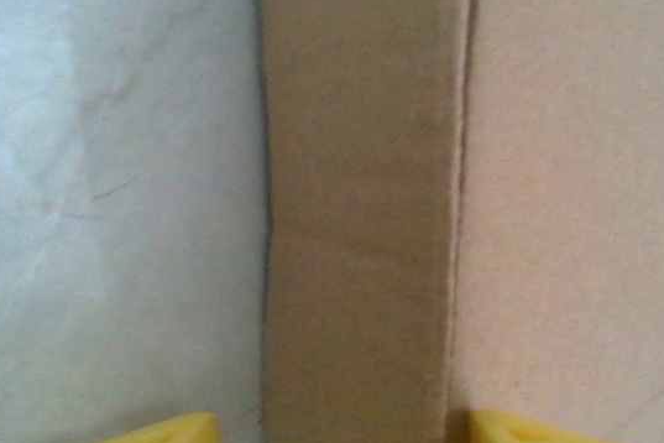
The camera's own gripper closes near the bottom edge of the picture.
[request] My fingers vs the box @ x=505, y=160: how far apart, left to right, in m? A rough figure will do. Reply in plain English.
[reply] The left-right offset of the box @ x=505, y=160 with respect to the end effector is 0.03 metres right.
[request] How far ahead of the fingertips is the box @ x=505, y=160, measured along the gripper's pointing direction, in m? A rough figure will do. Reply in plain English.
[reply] Along where the gripper points, the separation between its tips and the box @ x=505, y=160 is 0.02 metres.
